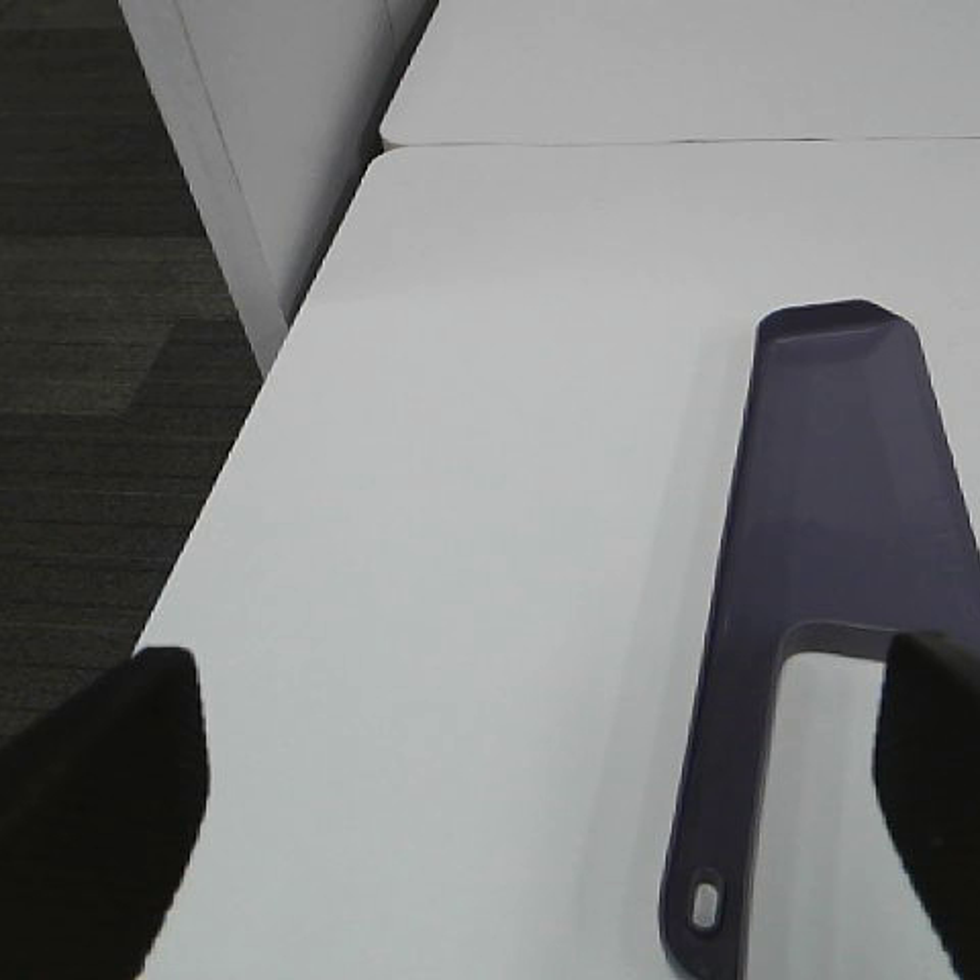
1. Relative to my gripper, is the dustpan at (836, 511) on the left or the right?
Right
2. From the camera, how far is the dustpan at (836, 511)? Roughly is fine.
About 465 mm
